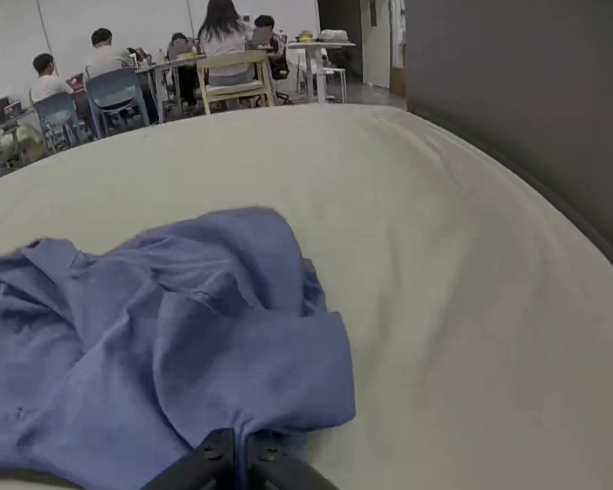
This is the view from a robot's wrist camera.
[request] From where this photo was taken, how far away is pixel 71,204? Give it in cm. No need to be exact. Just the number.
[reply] 43
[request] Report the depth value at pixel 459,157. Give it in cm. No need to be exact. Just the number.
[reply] 57
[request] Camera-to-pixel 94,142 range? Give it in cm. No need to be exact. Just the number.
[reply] 85
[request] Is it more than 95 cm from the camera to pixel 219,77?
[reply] yes
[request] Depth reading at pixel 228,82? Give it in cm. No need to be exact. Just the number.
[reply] 230
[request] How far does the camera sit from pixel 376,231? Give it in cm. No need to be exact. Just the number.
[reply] 34
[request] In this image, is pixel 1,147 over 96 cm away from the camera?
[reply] yes
